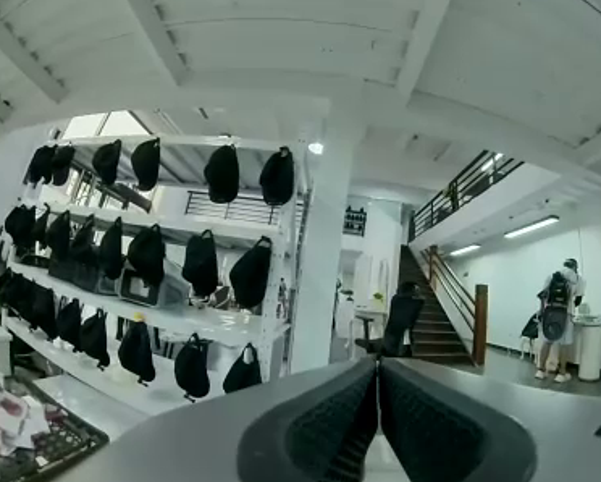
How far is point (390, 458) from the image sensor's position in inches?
47.33

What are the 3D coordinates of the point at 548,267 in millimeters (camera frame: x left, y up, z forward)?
(-3953, -444, 2643)

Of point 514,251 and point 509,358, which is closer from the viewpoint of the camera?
point 509,358

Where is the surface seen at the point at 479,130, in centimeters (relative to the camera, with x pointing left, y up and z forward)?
(-139.5, 93.9, 153.4)

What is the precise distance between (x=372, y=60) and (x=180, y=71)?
1565mm

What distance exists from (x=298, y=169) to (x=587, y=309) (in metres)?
4.021

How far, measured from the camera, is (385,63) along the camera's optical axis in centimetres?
148.7

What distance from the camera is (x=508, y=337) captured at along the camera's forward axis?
332.0 cm

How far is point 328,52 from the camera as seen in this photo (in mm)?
1529

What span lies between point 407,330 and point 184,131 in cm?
643.8

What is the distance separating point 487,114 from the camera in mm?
1537

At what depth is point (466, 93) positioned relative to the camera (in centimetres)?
144.5

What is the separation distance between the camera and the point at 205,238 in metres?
1.011

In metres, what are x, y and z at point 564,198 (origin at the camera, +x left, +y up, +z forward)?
(-3.727, 0.672, 2.186)

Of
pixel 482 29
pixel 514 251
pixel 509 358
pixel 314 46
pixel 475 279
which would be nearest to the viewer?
pixel 482 29

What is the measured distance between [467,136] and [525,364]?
3.459 m

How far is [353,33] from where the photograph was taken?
4.340 feet

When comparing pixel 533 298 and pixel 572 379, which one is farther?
pixel 533 298

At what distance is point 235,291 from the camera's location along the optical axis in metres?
0.956

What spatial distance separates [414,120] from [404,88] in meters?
0.271

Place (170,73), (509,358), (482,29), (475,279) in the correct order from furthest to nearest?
(475,279)
(509,358)
(170,73)
(482,29)

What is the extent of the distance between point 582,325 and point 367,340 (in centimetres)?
281.2

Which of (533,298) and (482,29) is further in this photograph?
(533,298)
